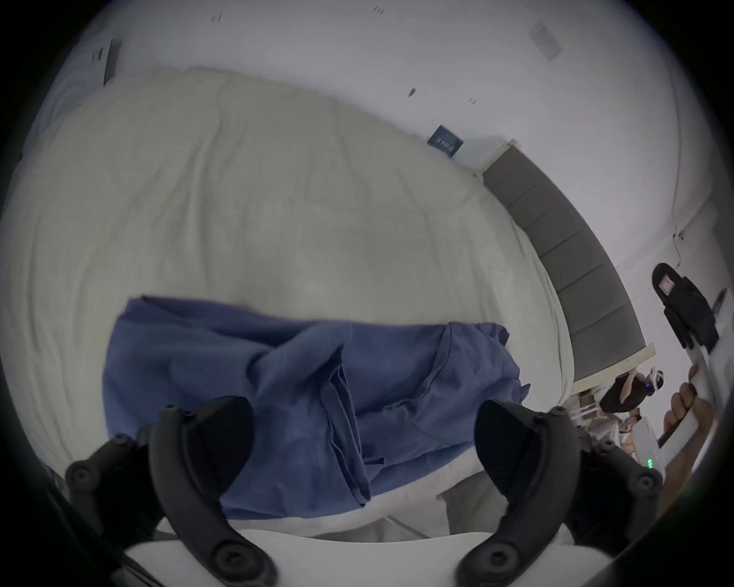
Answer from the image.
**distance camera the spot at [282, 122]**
32.6 cm

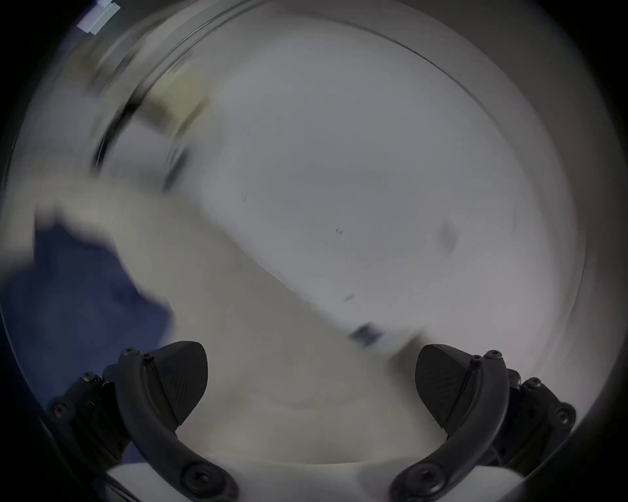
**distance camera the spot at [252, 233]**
116.5 cm

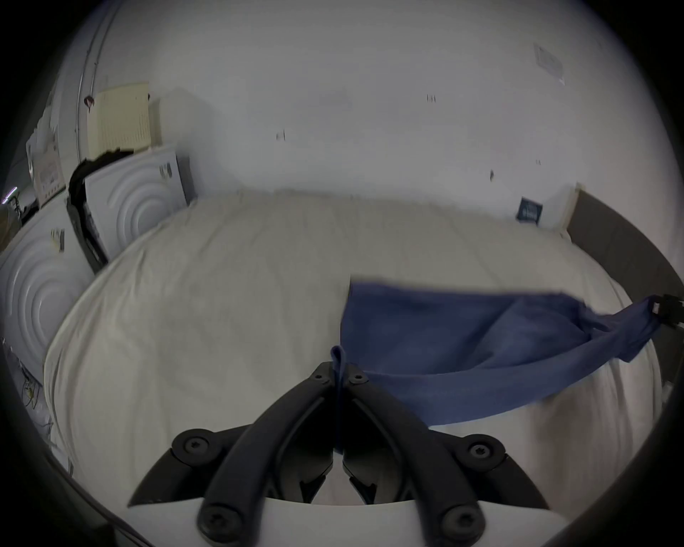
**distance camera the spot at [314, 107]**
66.6 cm

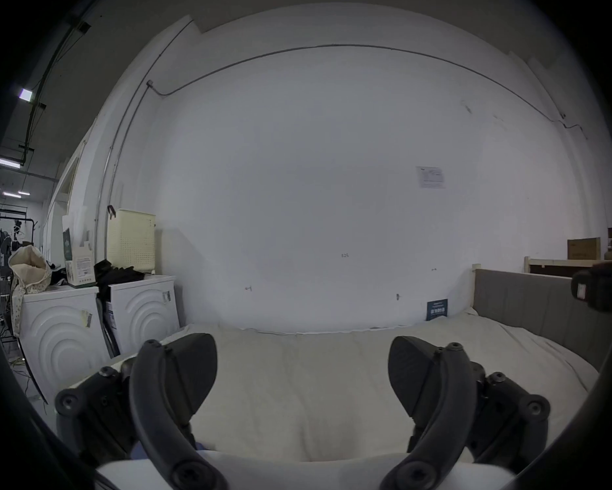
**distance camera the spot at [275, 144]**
122.7 cm

